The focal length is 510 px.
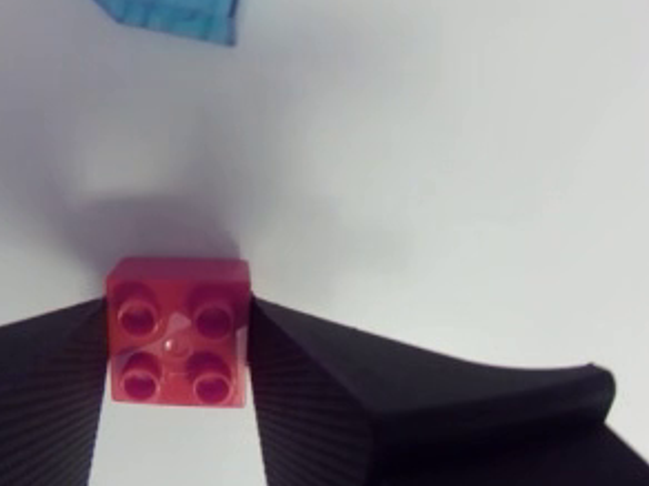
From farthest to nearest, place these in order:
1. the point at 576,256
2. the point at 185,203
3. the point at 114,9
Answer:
the point at 576,256 → the point at 185,203 → the point at 114,9

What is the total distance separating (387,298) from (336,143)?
44mm

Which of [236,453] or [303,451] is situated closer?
[303,451]

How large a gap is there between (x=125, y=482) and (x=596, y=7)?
20.8 centimetres

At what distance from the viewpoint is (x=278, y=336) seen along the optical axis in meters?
0.083

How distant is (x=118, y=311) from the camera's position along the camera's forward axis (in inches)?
3.82

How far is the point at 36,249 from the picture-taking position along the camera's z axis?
118 millimetres

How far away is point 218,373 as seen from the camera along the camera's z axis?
102mm

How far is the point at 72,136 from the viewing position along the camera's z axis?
4.51 inches

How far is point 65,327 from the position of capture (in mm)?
72

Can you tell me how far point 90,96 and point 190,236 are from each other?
44mm

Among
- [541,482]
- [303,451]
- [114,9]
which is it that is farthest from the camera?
[114,9]

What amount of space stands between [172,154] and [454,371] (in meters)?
0.089

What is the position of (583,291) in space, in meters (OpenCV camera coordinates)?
(0.085, 0.018, 0.149)

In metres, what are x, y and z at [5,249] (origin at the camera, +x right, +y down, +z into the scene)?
(-0.085, 0.004, 0.117)

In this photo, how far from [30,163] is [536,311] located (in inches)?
5.98

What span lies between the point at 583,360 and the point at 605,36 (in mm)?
103

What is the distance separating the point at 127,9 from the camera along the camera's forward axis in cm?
9.9

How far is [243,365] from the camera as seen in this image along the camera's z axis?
107 millimetres

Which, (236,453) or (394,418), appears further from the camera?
(236,453)

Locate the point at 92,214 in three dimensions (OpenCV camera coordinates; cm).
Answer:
(-5.9, -0.7, 11.9)

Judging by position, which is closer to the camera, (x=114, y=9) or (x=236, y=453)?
(x=114, y=9)

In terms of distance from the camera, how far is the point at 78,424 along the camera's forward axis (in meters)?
0.076
